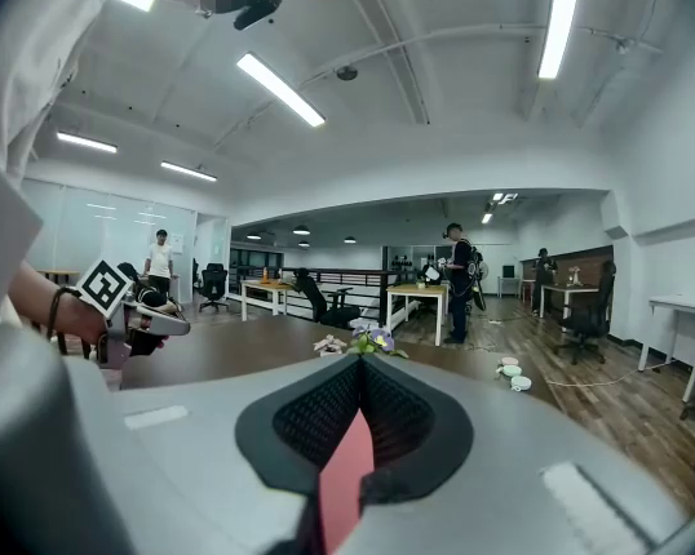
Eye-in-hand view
**Determine the distance from pixel x=478, y=155 to pixel x=216, y=315.
A) 17 feet
B) 9 feet**
A) 17 feet

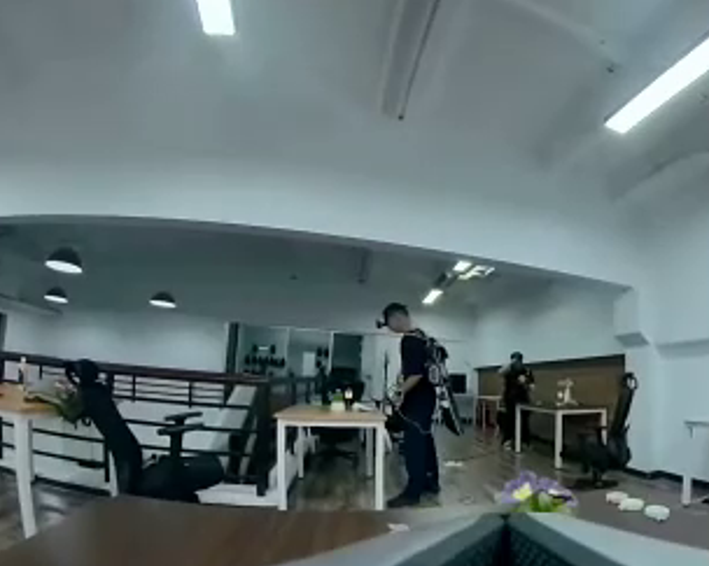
**Determine the distance from pixel x=341, y=385 to pixel x=570, y=378.
A) 16 feet
B) 9 feet
C) 5 feet**
B) 9 feet

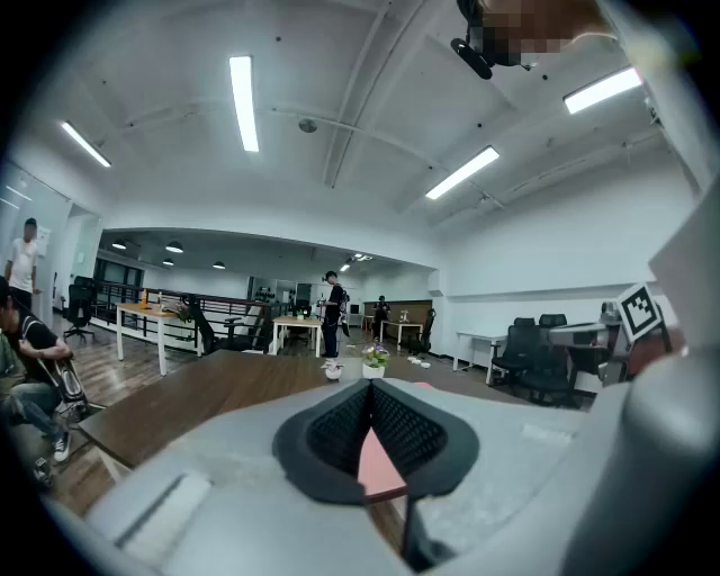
**Determine the distance from pixel x=252, y=185 to pixel x=360, y=262.
A) 13 feet
B) 6 feet**
A) 13 feet

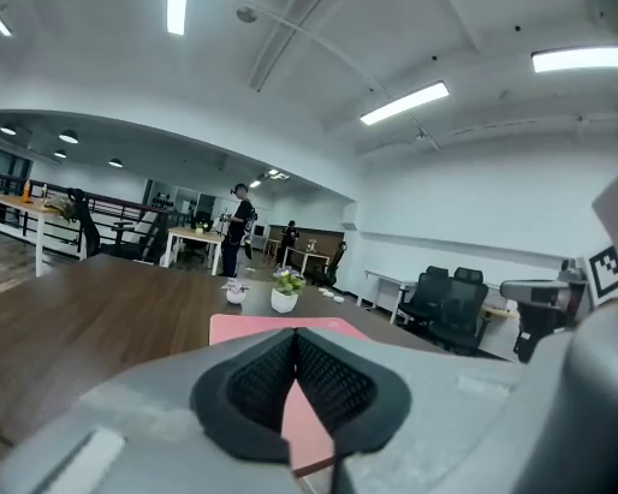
**Determine the distance from pixel x=309, y=314 to pixel x=350, y=238.
A) 11 feet
B) 8 feet**
A) 11 feet

